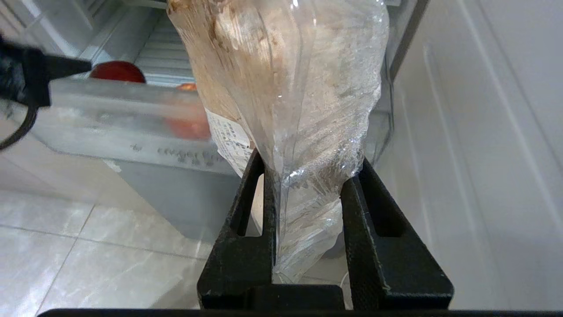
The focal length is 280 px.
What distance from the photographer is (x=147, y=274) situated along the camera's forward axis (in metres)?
1.113

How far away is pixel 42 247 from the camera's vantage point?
1155mm

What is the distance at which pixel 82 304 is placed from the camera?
1014 mm

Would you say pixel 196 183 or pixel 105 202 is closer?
pixel 196 183

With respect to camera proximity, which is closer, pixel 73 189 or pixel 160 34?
pixel 160 34

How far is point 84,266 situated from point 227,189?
85.8cm

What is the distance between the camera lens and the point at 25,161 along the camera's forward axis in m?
0.942

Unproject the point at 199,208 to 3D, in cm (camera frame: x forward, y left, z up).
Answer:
(85.8, 25.2, -15.0)

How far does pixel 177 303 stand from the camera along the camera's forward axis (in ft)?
3.460

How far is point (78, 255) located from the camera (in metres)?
1.145

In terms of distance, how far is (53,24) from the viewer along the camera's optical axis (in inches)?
16.73

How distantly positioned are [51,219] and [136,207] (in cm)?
39.0

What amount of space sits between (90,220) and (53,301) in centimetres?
31.6

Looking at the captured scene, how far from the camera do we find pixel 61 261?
113.1 cm

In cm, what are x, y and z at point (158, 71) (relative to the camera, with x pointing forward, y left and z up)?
(49.4, 21.8, 15.2)

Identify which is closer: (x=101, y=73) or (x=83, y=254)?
(x=101, y=73)

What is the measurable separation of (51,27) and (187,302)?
3.172ft

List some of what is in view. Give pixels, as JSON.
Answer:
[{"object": "beige grocery pack", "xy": [281, 75]}]
